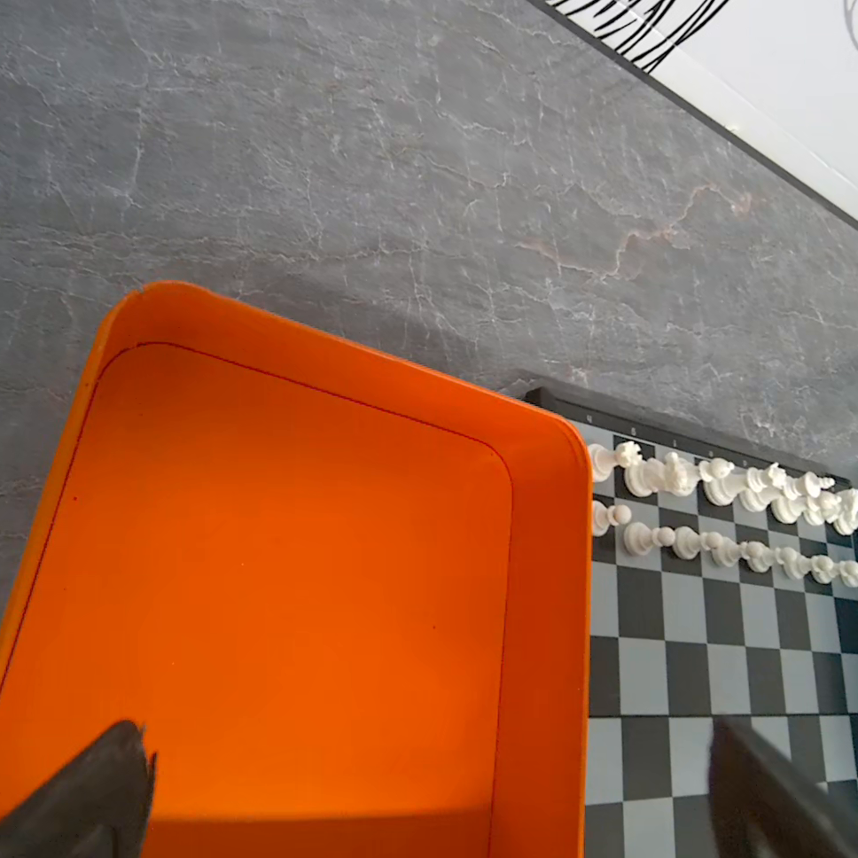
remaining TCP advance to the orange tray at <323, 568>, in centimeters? 12.2 cm forward.
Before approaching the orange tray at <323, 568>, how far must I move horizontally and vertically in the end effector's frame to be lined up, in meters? It's 0.041 m left and 0.070 m down in the gripper's frame.
